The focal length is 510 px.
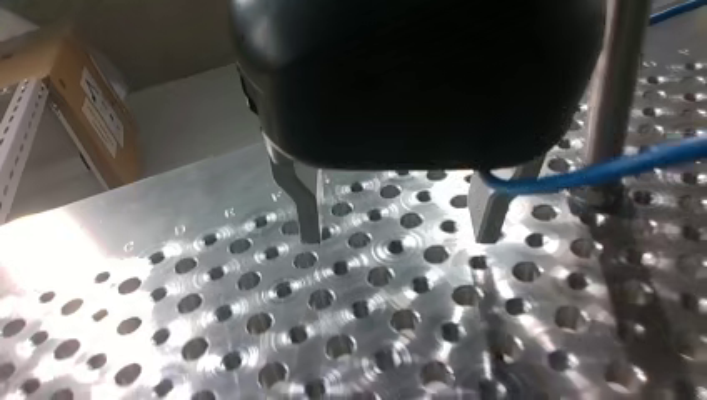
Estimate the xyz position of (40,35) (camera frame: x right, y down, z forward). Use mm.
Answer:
(-893, -505, 1421)

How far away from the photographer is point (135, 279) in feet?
0.598

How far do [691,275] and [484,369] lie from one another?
0.065 metres

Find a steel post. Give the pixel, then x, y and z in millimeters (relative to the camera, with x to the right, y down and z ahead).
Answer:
[616, 92], at (73, -35, 144)

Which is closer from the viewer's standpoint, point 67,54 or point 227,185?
point 227,185

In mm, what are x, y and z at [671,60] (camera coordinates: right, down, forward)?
(142, -71, 232)

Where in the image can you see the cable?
[601,167]

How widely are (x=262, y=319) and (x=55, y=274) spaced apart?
0.093 meters

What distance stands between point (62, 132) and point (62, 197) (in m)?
0.183

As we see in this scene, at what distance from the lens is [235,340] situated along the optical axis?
0.501 ft

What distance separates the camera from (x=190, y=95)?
6.580 feet

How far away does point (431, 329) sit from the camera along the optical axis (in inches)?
5.64

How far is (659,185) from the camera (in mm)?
171

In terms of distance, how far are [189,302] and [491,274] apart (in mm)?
98

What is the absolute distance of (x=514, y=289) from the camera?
149mm

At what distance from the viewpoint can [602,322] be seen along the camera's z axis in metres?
0.135

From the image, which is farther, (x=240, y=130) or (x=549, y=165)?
(x=240, y=130)

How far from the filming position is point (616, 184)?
0.168 metres

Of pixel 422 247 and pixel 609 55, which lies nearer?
pixel 609 55
